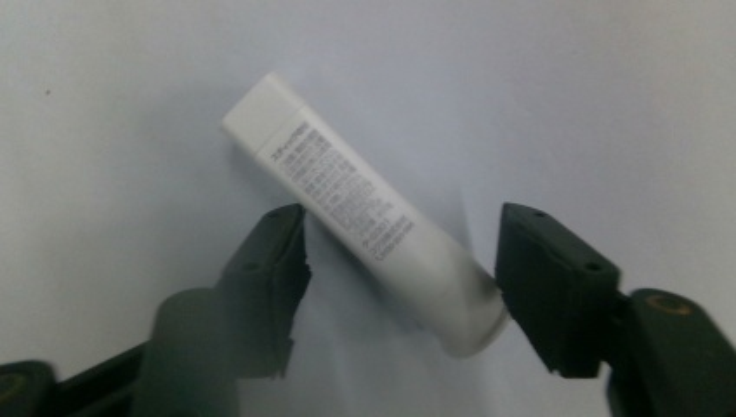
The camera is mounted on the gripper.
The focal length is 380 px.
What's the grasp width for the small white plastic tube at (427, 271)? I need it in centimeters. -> Something like 1.8 cm.
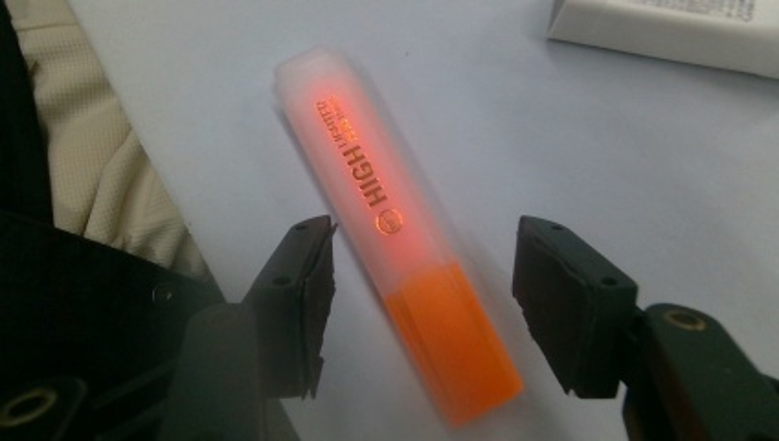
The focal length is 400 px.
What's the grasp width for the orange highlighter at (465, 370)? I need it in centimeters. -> Something like 2.5 cm.
